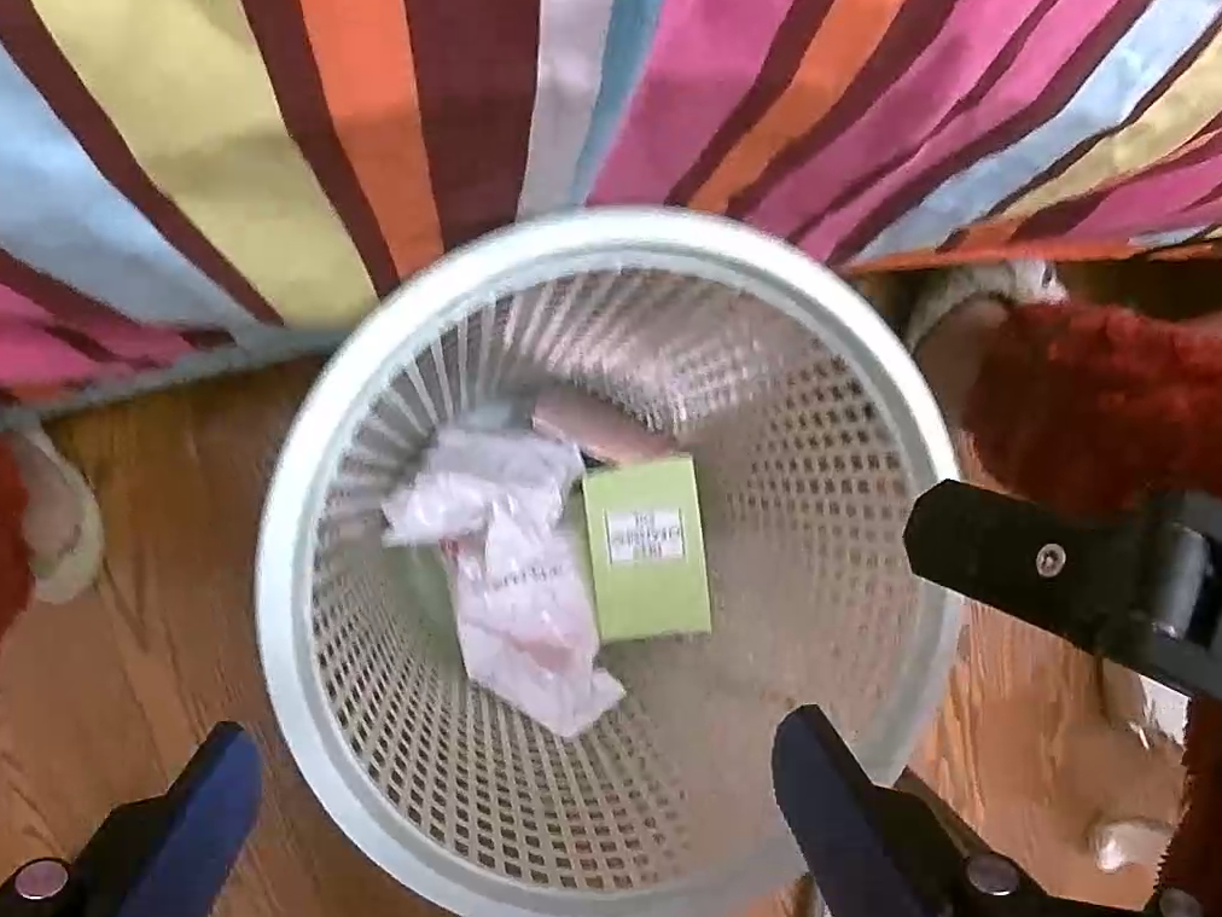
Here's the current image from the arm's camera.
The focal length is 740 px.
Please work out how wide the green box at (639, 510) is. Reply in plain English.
Measured across, the green box at (639, 510) comes to 5.5 centimetres.
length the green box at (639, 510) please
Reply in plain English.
Along its longest axis, the green box at (639, 510) measures 8.3 centimetres.
